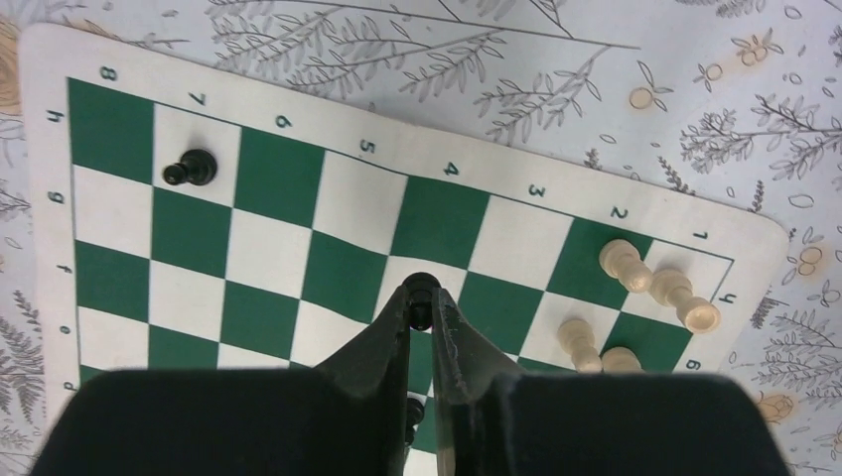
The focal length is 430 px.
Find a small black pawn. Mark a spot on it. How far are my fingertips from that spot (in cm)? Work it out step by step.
Where the fingertips would meet: at (422, 295), depth ≈ 14.9 cm
Small black pawn: at (194, 171), depth ≈ 17.7 cm
Forward = object depth - fingertip depth = 17.7 - 14.9 = 2.8 cm
Right of the fingertips ≈ -9.5 cm
Down from the fingertips ≈ -4.8 cm
Straight-line distance = √(forward² + right² + down²) = √(2.8² + (-9.5)² + (-4.8)²) = 11.0 cm
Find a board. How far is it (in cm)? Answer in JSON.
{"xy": [232, 273], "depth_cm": 20.4}
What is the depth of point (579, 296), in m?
0.20
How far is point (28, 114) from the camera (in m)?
0.18
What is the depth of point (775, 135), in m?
0.17
